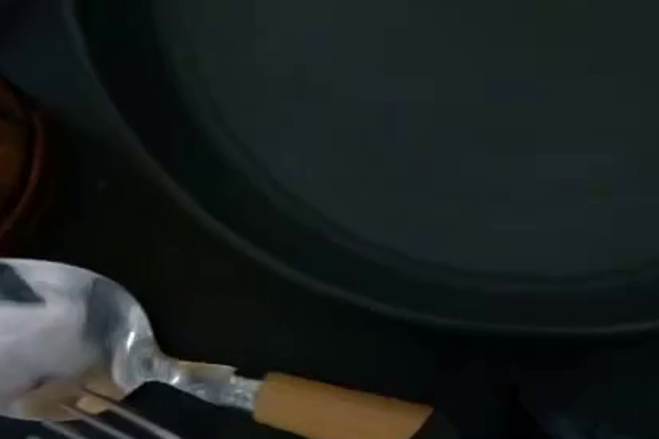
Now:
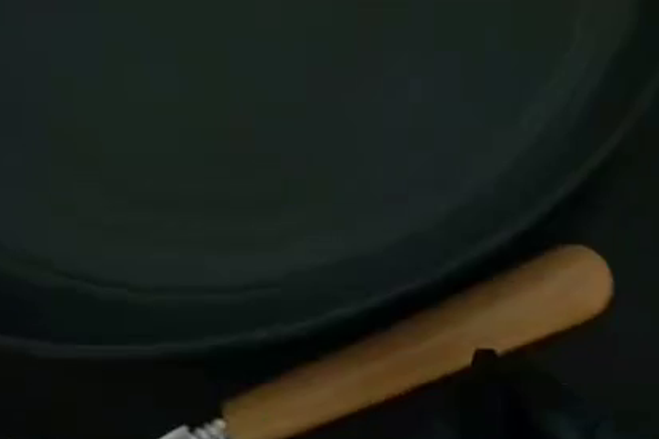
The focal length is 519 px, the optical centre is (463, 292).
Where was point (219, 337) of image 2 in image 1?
[470, 280]
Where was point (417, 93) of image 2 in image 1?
out of view
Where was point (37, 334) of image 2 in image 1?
[317, 235]
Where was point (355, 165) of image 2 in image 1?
[615, 159]
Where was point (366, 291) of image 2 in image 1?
[607, 275]
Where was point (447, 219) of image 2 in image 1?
out of view
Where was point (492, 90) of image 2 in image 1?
out of view
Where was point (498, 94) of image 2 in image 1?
out of view
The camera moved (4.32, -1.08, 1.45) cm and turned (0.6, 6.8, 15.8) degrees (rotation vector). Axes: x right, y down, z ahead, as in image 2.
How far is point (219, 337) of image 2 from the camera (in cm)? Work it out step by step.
In image 1: (470, 280)
Lens distortion: small
Corrected for the turn = (470, 280) rotated by (-0.6, -6.8, -15.8) degrees = (406, 292)
Parallax in x = 406 - 219 = 187 px
Pixels from centre = 406 - 463 = -57 px
Depth = (focal length * move right - pixels from centre * move ahead) / parallax = (519 * 4.32 - (-57) * 1.45) / 187 = (2242.08 - (-82.65)) / 187 = 2324.73 / 187 = 12.4 cm
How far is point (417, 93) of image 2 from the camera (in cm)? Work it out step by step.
In image 1: out of view, so can't triangulate
Estimated depth: about 14.2 cm
